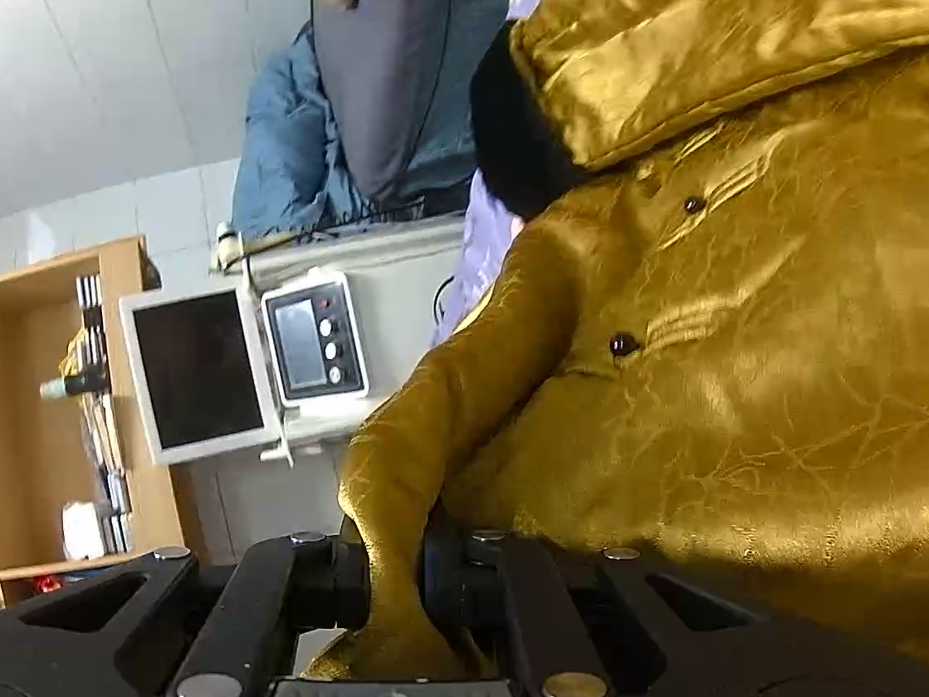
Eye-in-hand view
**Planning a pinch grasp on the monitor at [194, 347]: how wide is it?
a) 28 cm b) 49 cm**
a) 28 cm

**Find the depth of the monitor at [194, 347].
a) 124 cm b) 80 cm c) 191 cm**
a) 124 cm

